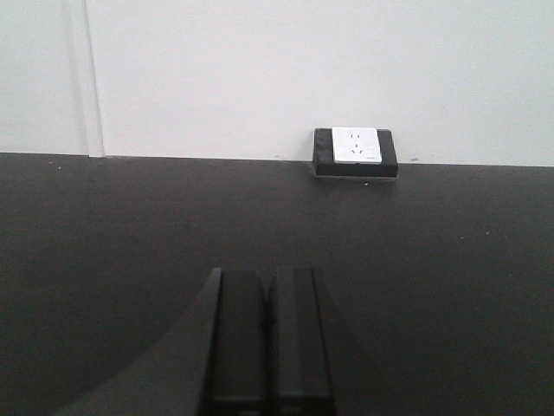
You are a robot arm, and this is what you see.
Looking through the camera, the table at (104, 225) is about 57 cm away.
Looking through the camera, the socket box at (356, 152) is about 77 cm away.
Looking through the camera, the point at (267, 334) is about 9 cm away.
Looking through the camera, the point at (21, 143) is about 86 cm away.
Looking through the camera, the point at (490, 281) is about 47 cm away.
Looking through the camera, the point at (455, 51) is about 77 cm away.
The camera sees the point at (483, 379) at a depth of 34 cm.
